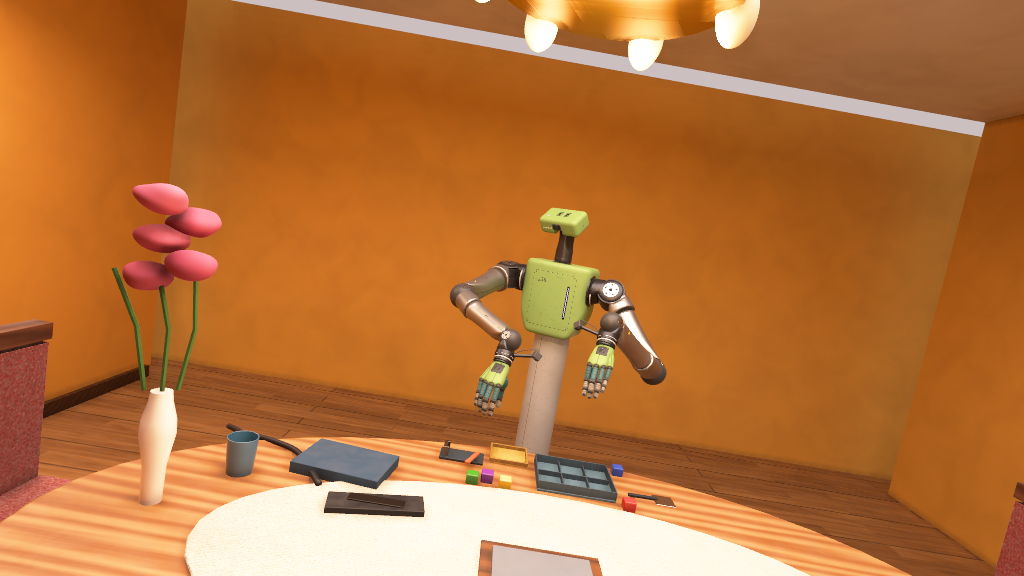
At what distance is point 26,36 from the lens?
2.464m

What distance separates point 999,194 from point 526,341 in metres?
3.267

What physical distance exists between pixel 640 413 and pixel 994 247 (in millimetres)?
2538

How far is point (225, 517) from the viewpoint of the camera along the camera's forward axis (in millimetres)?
1087

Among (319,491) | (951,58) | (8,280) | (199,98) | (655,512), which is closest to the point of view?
(319,491)

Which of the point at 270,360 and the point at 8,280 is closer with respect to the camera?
the point at 8,280

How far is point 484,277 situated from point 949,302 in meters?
3.512

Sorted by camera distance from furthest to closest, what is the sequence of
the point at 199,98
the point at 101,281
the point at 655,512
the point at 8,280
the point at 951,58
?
the point at 199,98 → the point at 101,281 → the point at 951,58 → the point at 8,280 → the point at 655,512

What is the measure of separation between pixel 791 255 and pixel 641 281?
1.149 meters

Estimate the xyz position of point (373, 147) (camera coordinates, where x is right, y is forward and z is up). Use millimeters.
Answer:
(-1024, 3918, 1038)

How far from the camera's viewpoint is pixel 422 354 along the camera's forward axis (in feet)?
13.410

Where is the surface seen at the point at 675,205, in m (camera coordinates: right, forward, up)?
(1.225, 3.971, 0.618)

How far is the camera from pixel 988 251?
3.429 m

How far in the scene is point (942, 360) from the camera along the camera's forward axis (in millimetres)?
3635

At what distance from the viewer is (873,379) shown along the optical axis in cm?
412.1

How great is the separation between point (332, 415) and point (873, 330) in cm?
405.8

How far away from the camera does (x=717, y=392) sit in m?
4.128

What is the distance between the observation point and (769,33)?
9.350 feet

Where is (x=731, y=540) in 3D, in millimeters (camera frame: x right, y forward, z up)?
(565, 1365, -650)

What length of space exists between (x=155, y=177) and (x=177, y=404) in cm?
149.4

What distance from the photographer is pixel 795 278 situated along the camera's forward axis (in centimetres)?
403.4

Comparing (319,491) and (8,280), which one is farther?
(8,280)

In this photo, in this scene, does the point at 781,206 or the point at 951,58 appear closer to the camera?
the point at 951,58
